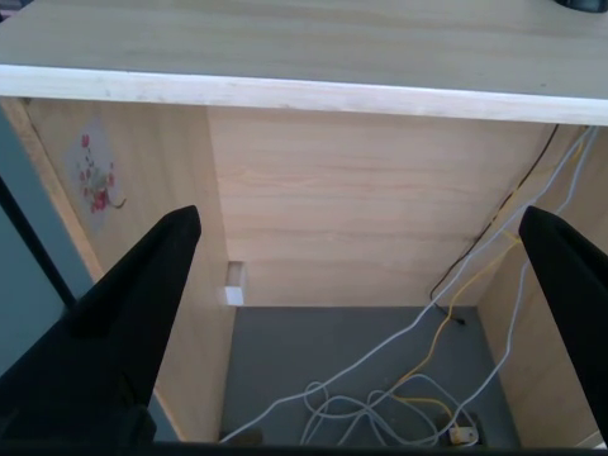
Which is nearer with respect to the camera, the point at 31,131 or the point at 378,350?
the point at 31,131

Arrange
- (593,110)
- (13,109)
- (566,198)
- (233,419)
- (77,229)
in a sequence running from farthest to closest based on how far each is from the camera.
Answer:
1. (233,419)
2. (566,198)
3. (77,229)
4. (13,109)
5. (593,110)

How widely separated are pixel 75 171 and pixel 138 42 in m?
0.119

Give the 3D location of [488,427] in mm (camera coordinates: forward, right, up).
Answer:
(1031, 470, -508)

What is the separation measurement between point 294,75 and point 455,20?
0.182 meters

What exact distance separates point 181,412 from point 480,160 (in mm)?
738

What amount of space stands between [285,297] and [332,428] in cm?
36.6

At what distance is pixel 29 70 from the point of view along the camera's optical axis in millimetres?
225

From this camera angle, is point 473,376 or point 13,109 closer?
point 13,109

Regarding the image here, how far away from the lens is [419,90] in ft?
0.743

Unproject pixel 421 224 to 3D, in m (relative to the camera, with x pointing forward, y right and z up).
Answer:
(1.005, 0.286, 0.007)

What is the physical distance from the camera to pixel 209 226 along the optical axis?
2.711 ft

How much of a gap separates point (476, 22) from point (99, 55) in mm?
277

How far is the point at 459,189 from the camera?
931 millimetres

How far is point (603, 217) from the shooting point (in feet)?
2.485

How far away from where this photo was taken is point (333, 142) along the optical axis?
0.841 metres

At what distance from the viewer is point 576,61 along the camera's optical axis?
0.279m

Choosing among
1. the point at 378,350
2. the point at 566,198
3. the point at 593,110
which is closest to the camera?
the point at 593,110

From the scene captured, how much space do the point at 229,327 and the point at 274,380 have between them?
0.592 ft

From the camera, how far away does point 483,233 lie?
1030mm

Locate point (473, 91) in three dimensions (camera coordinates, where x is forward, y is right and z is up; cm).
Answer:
(22.7, 9.4, 7.5)

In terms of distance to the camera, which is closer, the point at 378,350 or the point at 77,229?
the point at 77,229

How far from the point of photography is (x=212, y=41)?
262 mm
